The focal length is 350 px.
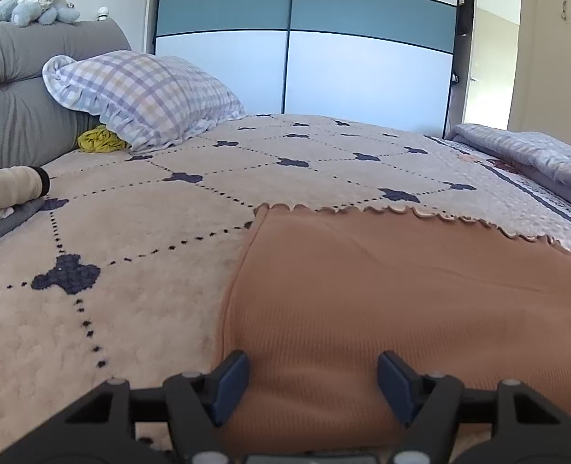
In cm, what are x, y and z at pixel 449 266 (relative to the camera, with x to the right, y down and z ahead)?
(11.9, 2.3, 23.2)

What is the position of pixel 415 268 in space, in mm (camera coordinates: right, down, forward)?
(88, 23, 221)

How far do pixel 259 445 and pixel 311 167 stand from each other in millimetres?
527

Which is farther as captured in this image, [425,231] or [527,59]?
[527,59]

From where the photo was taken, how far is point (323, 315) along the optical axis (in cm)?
16.8

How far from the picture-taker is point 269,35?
1.574m

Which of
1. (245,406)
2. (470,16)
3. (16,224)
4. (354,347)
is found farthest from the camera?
(470,16)

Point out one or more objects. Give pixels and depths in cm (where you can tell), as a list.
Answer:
- grey headboard (1, 93)
- bed (107, 324): 18.8 cm
- checked pillow (144, 98): 70.8 cm
- brown ribbed garment (407, 305): 17.5 cm

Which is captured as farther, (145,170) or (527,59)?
(527,59)

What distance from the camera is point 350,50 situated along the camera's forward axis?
156.9 cm

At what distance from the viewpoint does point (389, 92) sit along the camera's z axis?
5.377 feet

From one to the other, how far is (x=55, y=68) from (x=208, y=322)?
0.855m

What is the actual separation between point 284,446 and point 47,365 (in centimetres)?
13.8

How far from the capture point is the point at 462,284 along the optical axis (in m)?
0.205

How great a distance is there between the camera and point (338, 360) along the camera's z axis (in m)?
0.143

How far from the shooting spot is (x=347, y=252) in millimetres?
229

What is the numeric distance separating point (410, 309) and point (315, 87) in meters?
1.692

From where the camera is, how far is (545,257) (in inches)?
10.71
